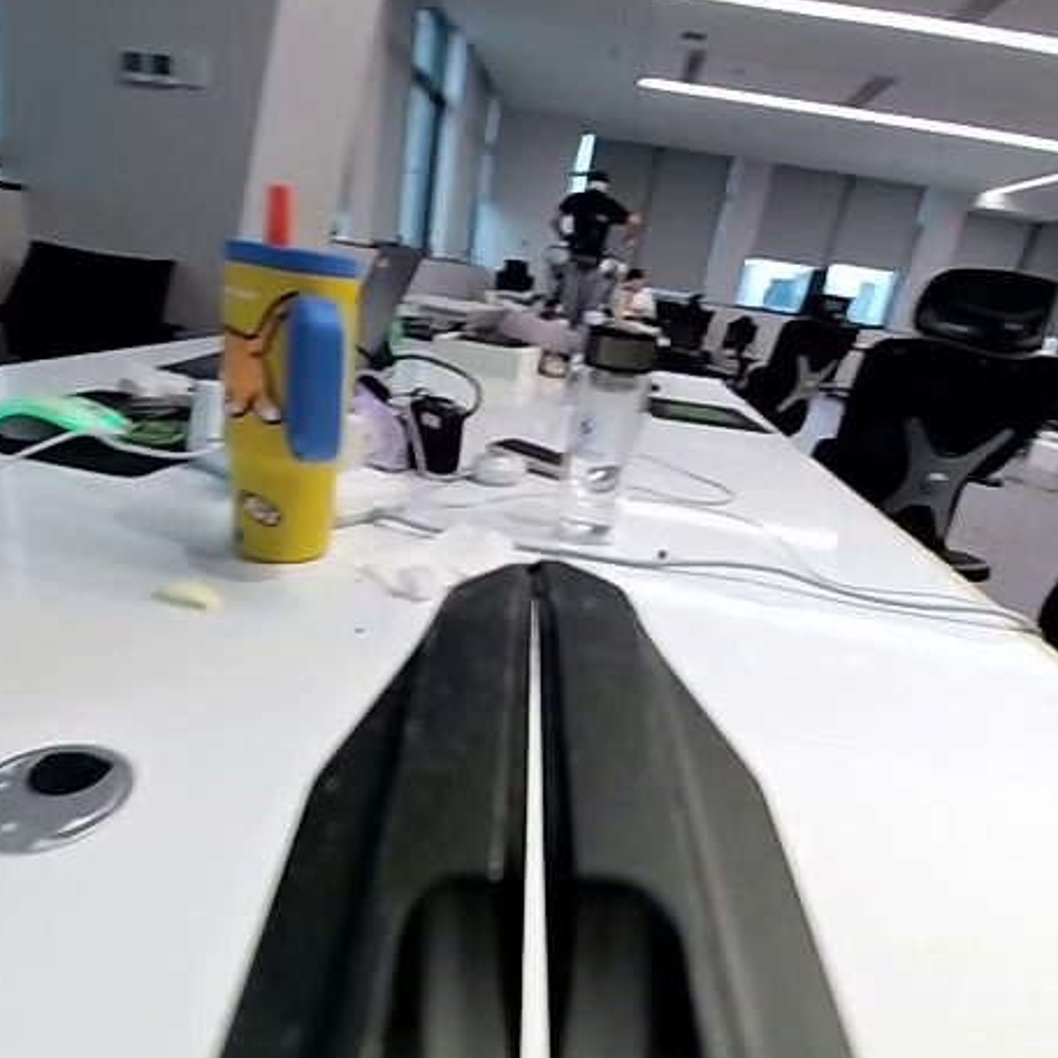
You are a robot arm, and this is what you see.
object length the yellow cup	20.7 centimeters
